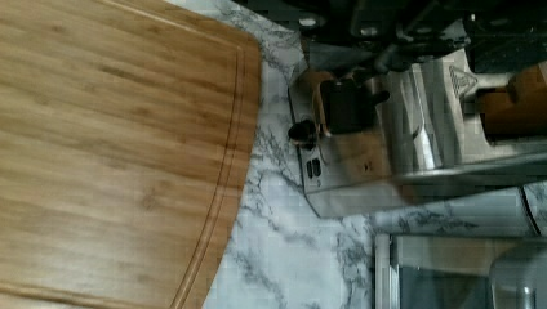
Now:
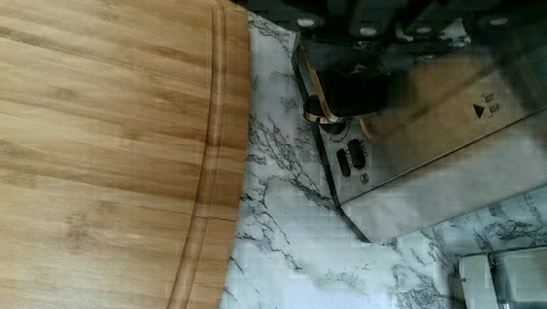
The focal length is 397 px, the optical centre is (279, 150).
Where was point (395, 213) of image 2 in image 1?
[334, 206]
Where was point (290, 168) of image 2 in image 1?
[279, 164]
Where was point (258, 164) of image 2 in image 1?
[258, 160]
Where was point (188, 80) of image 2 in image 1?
[218, 104]
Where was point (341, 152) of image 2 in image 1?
[309, 163]
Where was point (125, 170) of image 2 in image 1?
[177, 162]
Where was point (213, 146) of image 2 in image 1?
[230, 149]
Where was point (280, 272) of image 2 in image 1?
[265, 230]
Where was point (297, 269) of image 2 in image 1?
[275, 229]
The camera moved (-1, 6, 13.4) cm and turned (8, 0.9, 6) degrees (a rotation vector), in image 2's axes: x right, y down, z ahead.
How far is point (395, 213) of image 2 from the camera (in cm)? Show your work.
In image 1: (334, 206)
Lens distortion: small
With the camera's turn undone = (334, 206) rotated by (-8, -0.9, -6) degrees = (338, 258)
Shift in x = 338 - 395 = -57 px
Pixels from centre = 338 - 279 = 59 px
Depth = (focal length × move right - pixels from centre × move ahead) / shift = (397 × (-1) - 59 × 13.4) / (-57) = (-397 - 790.6) / (-57) = -1187.6 / (-57) = 20.8 cm
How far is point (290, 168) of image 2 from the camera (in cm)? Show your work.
In image 1: (279, 164)
Lens distortion: small
With the camera's turn undone = (279, 164) rotated by (-8, -0.9, -6) degrees = (277, 220)
Shift in y = 220 - 168 = 52 px
Pixels from centre = 220 - 150 = 70 px
Depth = (focal length × move down - pixels from centre × move ahead) / shift = (397 × 6 - 70 × 13.4) / 52 = (2382 - 938) / 52 = 1444 / 52 = 27.8 cm
